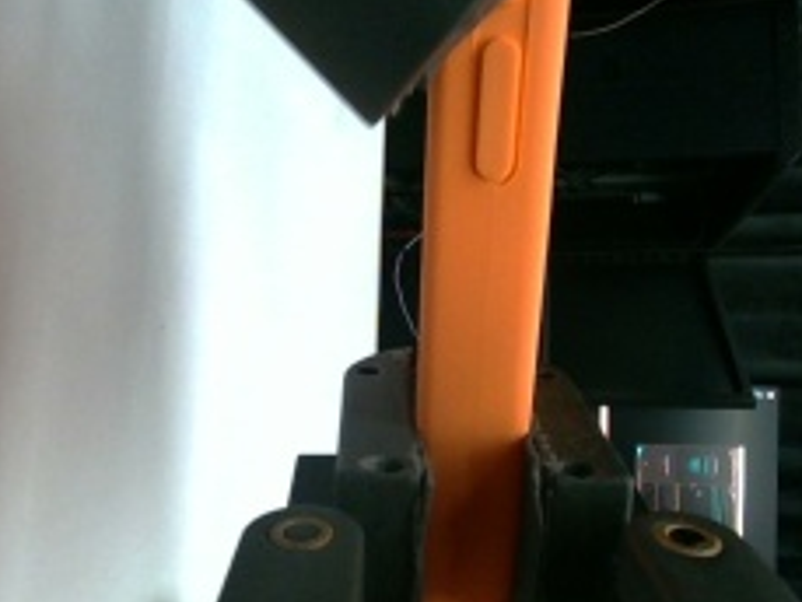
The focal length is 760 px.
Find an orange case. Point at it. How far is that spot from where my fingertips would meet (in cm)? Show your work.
Where the fingertips would meet: at (434, 401), depth ≈ 11.2 cm
Orange case: at (495, 85), depth ≈ 7.2 cm
Forward = object depth - fingertip depth = 7.2 - 11.2 = -4.0 cm
Right of the fingertips ≈ 0.3 cm
Down from the fingertips ≈ -3.2 cm
Straight-line distance = √(forward² + right² + down²) = √((-4.0)² + 0.3² + (-3.2)²) = 5.1 cm
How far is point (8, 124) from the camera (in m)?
0.145
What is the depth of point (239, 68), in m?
0.250
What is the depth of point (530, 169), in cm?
7.4
